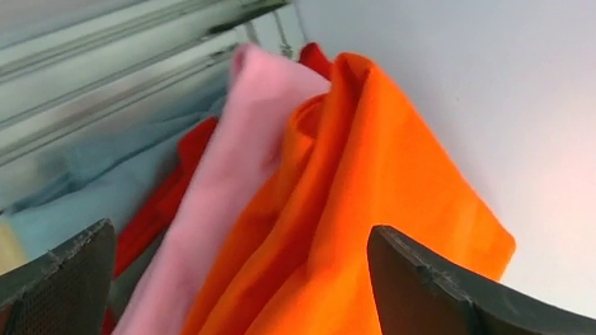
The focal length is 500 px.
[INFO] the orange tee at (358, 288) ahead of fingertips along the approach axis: 0.007 m
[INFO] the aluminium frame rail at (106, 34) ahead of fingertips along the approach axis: 0.204 m
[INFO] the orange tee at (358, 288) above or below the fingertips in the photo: Below
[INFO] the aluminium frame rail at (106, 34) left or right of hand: Left
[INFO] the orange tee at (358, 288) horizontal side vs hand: Right
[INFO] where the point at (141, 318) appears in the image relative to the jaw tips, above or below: Below
